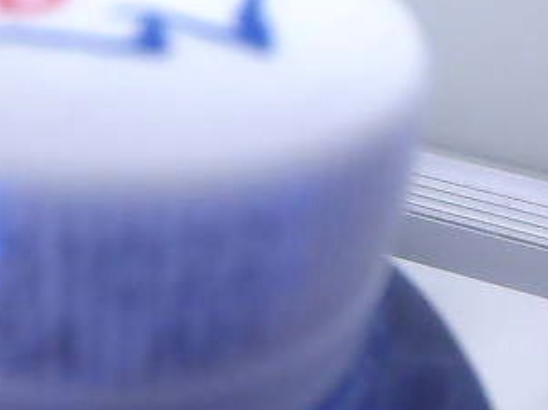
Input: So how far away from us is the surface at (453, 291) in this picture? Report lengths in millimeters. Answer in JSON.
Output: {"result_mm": 280}
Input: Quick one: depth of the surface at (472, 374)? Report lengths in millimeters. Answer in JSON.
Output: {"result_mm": 284}
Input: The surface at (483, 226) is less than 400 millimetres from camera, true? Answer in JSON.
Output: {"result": true}
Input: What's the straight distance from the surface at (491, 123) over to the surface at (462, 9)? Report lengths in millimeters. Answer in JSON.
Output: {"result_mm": 39}
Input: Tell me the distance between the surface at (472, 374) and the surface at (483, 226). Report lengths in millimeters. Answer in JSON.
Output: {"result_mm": 52}
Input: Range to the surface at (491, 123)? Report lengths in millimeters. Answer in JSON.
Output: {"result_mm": 267}
